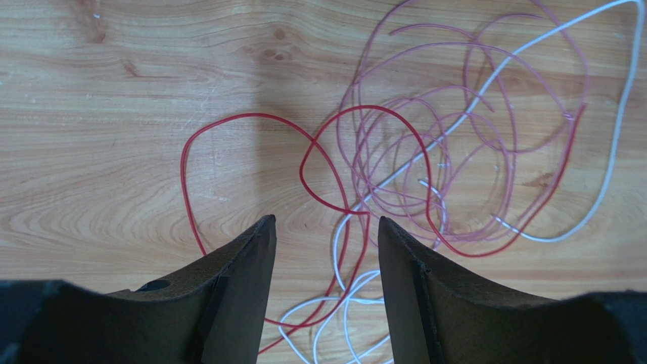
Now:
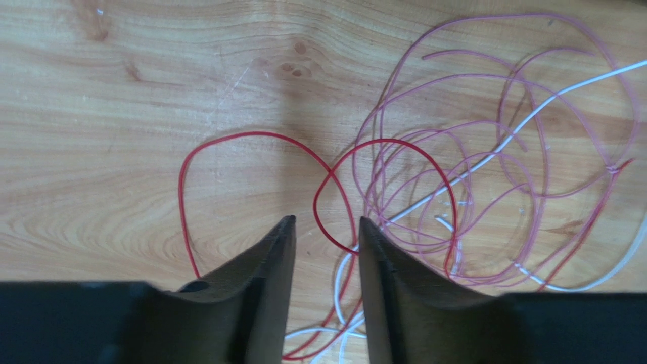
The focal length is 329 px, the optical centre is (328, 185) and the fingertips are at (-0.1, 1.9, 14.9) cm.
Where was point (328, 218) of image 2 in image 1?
[320, 190]
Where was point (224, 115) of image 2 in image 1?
[216, 101]
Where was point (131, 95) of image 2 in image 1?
[130, 90]
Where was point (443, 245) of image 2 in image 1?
[429, 206]
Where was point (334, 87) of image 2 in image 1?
[314, 67]
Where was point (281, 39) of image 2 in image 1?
[262, 27]
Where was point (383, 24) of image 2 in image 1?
[352, 6]
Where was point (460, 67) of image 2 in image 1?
[425, 39]
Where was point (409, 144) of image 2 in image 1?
[387, 113]
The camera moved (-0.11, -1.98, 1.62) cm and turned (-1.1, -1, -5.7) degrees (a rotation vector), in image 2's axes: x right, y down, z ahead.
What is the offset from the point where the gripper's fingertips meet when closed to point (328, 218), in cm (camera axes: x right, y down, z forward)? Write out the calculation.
In image 1: (320, 190)
Lens distortion: small
Corrected for the turn = (320, 190) rotated by (1.1, 1, 5.7) degrees = (326, 183)
Parallax in y = 183 - 218 = -35 px
Pixels from centre = 183 - 185 = -2 px
Depth = (focal length × move down - pixels from centre × move ahead) / parallax = (329 × (-1.98) - (-2) × 1.62) / (-35) = (-651.42 - (-3.24)) / (-35) = -648.18 / (-35) = 18.5 cm
Right of the camera = (x - centre x) × depth / focal length = (328 - 328) × 18.5 / 329 = 0.0 cm
Down from the camera = (y - centre y) × depth / focal length = (218 - 185) × 18.5 / 329 = 1.9 cm
Offset = (right, down, depth) - fingertips = (0.0, 1.9, 18.5) - (-0.1, 1.9, 14.9) = (0.1, 0.0, 3.6) cm
If I closed now, would that point be between the fingertips? no
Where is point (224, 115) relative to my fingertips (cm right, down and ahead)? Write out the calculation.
In image 1: (216, 101)
Lens distortion: small
Corrected for the turn = (216, 101) rotated by (1.1, 1, 5.7) degrees = (231, 84)
Parallax in y = 84 - 115 = -31 px
Pixels from centre = 84 - 185 = -101 px
Depth = (focal length × move down - pixels from centre × move ahead) / parallax = (329 × (-1.98) - (-101) × 1.62) / (-31) = (-651.42 - (-163.62)) / (-31) = -487.8 / (-31) = 15.7 cm
Right of the camera = (x - centre x) × depth / focal length = (224 - 328) × 15.7 / 329 = -5.0 cm
Down from the camera = (y - centre y) × depth / focal length = (115 - 185) × 15.7 / 329 = -3.3 cm
Offset = (right, down, depth) - fingertips = (-5.0, -3.3, 15.7) - (-0.1, 1.9, 14.9) = (-4.9, -5.2, 0.8) cm
If I closed now, would that point be between the fingertips? no
